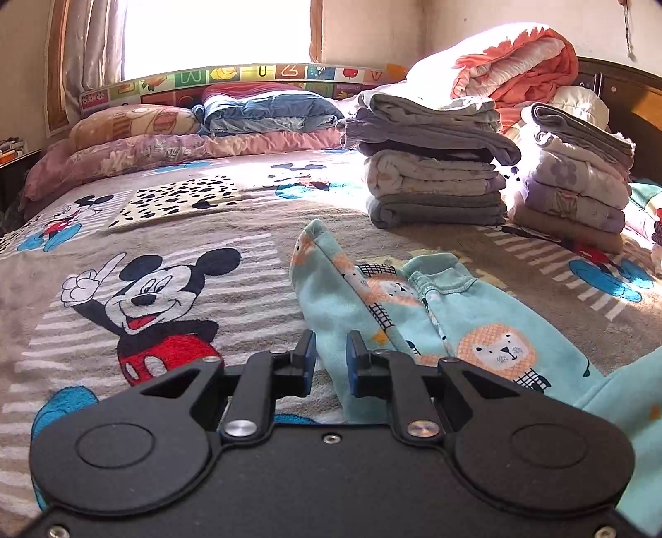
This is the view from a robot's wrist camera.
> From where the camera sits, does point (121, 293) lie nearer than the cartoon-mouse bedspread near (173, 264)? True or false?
true
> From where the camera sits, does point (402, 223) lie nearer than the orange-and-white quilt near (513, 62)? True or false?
true
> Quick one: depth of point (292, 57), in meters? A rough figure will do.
1.39 m.
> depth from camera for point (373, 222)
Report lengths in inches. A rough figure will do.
About 17 in from the camera.
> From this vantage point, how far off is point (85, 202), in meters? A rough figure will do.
Roughly 0.63 m.
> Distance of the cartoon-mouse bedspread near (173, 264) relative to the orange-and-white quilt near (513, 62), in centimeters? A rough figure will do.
roughly 107 cm
